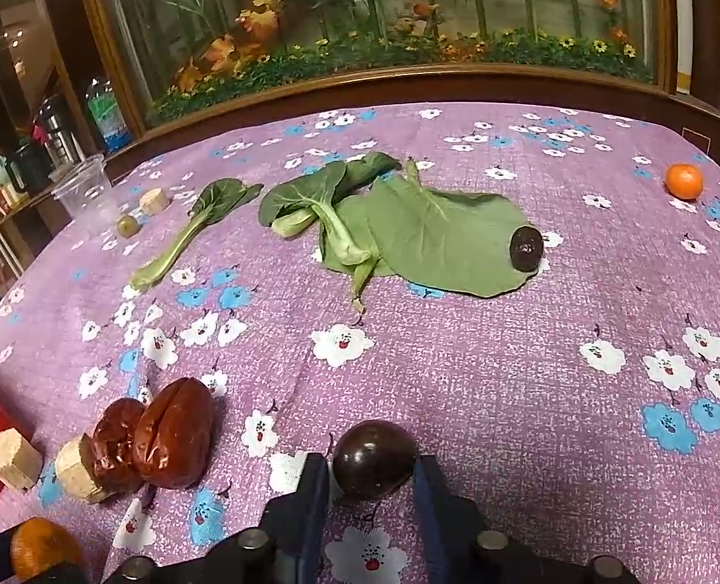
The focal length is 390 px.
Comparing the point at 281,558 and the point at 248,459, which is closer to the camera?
the point at 281,558

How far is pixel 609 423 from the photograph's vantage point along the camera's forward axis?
11.8 cm

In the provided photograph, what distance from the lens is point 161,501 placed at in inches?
4.89

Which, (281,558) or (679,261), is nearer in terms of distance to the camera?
(281,558)

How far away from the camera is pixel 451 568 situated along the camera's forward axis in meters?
0.062

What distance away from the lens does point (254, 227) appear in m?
0.283

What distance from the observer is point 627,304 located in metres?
0.163

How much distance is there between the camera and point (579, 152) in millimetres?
322

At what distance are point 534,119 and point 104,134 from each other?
144.7 centimetres

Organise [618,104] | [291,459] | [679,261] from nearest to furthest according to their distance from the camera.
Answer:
[291,459] → [679,261] → [618,104]

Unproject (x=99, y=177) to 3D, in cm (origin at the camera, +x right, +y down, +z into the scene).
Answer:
(-30.0, -14.9, 36.8)

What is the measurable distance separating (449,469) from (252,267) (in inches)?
6.74

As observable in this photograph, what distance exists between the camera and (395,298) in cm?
19.1

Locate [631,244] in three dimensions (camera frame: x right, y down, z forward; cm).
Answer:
(17.0, -3.9, 20.2)

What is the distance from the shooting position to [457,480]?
115 millimetres

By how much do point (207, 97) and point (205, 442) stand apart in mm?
1340

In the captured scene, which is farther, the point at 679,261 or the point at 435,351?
the point at 679,261

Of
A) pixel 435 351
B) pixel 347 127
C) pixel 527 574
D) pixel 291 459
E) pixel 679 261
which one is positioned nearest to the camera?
pixel 527 574

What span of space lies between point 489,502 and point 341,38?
50.23 inches

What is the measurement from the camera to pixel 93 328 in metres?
0.231

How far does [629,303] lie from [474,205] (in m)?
0.121

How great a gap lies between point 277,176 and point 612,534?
37.0 centimetres

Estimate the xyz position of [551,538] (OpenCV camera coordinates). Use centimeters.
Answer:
(6.1, 7.4, 9.2)
